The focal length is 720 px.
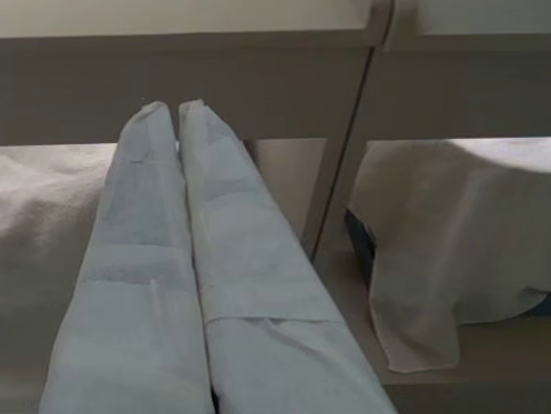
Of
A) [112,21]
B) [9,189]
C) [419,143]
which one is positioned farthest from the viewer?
[419,143]

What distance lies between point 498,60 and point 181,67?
21.6 cm

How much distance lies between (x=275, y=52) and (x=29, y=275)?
1.370ft

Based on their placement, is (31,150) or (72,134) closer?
(72,134)

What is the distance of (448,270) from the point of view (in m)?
0.874

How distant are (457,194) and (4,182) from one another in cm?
49.2

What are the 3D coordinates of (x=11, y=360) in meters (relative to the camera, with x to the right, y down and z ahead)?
(-0.303, 0.178, 0.793)

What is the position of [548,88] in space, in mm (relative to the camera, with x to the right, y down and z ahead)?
(185, -85, 557)

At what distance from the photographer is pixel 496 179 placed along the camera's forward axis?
0.816m

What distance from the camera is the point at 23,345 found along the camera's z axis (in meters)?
0.792

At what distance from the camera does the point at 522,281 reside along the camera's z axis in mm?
906

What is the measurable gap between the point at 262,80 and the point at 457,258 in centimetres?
43.8

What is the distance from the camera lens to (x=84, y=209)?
2.409 feet

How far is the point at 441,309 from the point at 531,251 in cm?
11.5

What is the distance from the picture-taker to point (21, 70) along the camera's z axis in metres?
0.455

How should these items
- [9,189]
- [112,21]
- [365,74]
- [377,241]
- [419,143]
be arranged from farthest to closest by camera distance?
1. [377,241]
2. [419,143]
3. [9,189]
4. [365,74]
5. [112,21]

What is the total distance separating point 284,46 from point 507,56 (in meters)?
0.153

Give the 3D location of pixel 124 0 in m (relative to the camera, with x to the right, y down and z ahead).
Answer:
(-0.104, -0.142, 0.480)

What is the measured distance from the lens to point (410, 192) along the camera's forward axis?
87.8cm

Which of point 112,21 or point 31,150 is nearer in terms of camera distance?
point 112,21

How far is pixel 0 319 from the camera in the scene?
0.774 meters

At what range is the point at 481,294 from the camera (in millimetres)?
910
